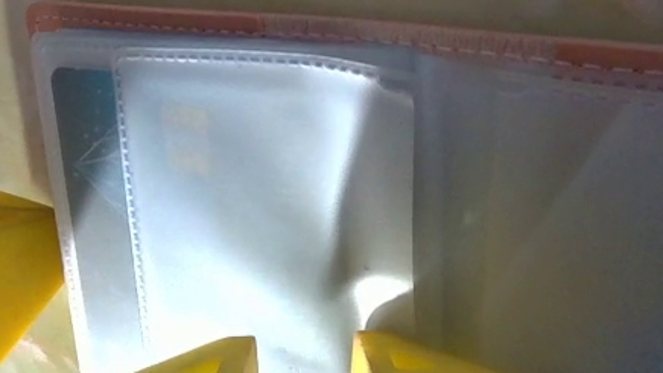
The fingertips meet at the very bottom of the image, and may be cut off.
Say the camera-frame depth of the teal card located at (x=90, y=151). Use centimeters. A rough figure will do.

11 cm

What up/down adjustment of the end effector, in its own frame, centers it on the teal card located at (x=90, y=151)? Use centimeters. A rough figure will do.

Up: 2 cm

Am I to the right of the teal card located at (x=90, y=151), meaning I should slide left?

Yep

